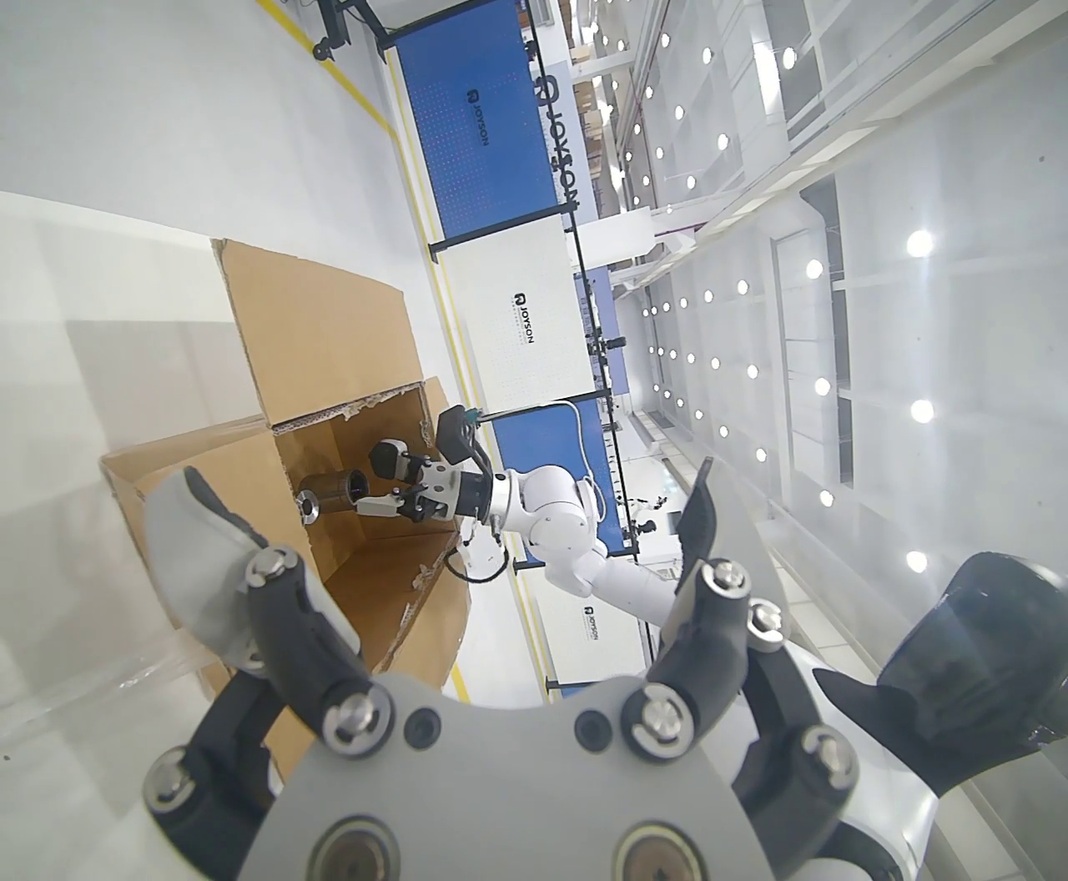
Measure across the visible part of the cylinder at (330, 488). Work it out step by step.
Real size ≈ 5.1 cm
Endpoints: (326, 473), (338, 511)
Size in the image = √((338 - 326)² + (511 - 473)²) = 40 px
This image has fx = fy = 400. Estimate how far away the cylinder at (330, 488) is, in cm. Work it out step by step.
Distance = focal length × real size / size in the image = 400 × 5.1 / 40 = 51.0 cm
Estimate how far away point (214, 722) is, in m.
0.076
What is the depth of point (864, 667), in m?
4.314
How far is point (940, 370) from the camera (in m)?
3.466
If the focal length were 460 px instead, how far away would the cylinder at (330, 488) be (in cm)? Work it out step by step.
Distance = focal length × real size / size in the image = 460 × 5.1 / 40 = 58.6 cm
